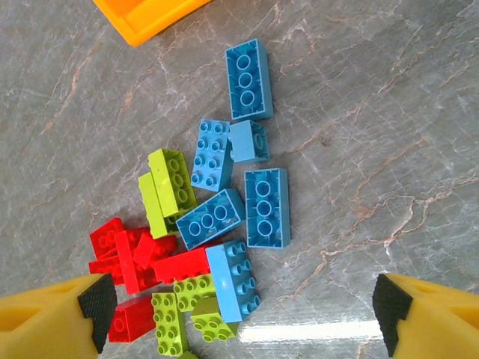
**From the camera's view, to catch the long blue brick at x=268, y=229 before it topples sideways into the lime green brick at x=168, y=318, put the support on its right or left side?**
left

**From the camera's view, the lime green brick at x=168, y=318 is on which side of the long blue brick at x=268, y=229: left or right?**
left

